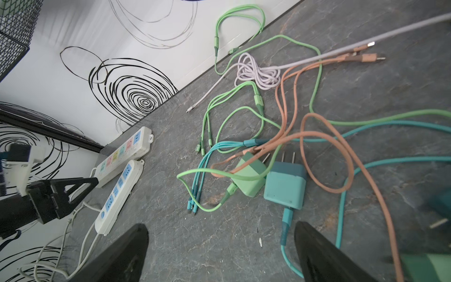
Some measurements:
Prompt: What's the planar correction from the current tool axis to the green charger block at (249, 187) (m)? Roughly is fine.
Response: right 0.04 metres and down 0.06 metres

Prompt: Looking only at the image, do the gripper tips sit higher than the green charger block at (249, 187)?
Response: no

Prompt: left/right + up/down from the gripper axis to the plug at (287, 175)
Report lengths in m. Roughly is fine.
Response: right 0.08 metres and down 0.03 metres

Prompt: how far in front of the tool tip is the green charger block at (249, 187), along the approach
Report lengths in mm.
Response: 96 millimetres

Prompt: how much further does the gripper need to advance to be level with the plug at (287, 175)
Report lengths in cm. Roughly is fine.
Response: 8 centimetres

